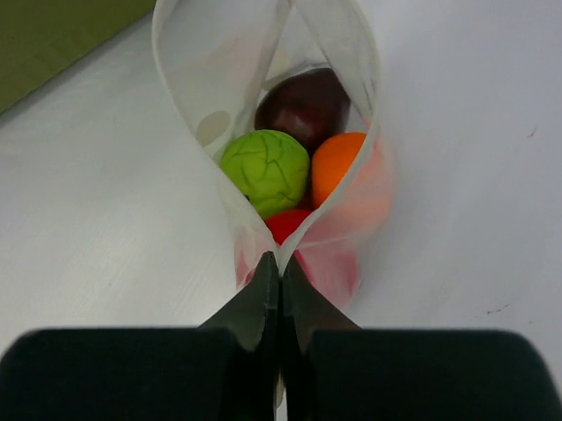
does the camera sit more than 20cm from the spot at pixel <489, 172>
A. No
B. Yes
B.
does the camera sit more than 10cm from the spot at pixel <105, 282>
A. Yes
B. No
A.
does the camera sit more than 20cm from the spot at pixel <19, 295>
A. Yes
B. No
A.
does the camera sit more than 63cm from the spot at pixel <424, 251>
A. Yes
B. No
B.
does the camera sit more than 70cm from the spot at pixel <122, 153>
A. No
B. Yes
A.
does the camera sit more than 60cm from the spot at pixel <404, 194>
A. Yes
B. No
B.
